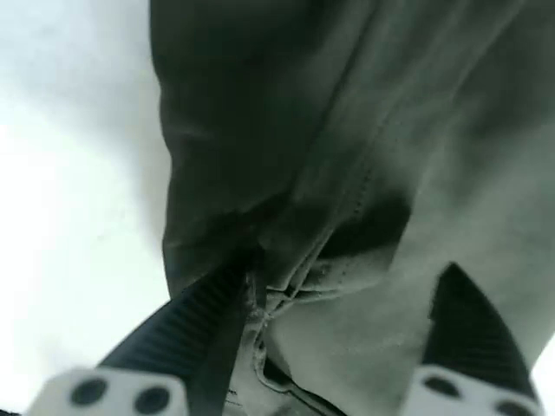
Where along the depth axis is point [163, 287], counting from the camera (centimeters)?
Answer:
16.4 cm
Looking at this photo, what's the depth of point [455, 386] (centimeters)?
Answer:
7.3 cm
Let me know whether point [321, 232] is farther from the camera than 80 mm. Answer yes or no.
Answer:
yes
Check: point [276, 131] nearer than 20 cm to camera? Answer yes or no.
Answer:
yes
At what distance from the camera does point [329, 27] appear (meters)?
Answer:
0.109 m
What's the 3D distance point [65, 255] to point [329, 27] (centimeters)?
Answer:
13.2 cm
